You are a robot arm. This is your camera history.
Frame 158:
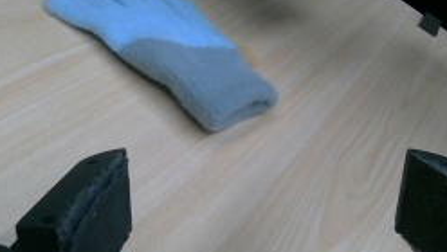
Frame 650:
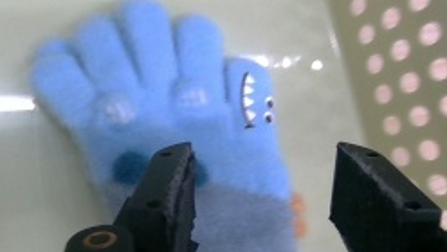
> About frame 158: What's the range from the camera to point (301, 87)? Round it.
approximately 26 cm
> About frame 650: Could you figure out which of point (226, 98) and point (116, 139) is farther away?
point (226, 98)
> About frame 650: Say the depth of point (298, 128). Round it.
approximately 19 cm
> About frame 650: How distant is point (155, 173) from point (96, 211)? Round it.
approximately 8 cm
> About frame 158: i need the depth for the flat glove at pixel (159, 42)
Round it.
approximately 21 cm
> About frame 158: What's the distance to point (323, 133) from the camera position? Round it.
approximately 23 cm
